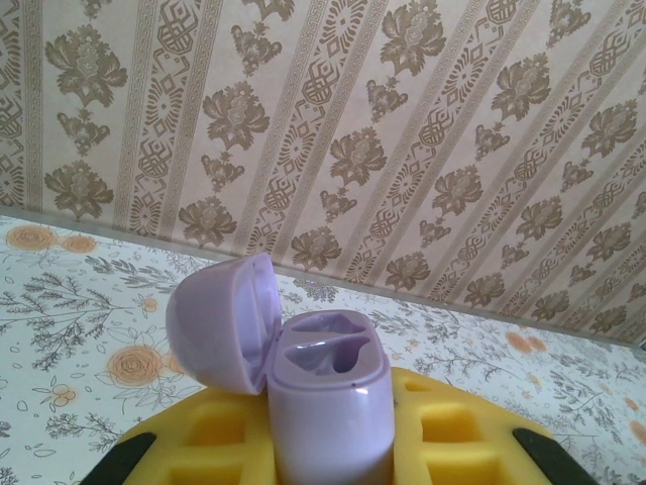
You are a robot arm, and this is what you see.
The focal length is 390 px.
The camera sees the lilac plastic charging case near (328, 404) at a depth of 58 mm.
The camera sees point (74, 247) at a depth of 395 mm.
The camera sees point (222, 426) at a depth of 74 mm.
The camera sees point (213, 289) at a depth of 69 mm.
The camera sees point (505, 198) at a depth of 514 mm.
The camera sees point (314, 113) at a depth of 419 mm.
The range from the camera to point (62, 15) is 341 mm.
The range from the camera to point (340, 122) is 428 mm.
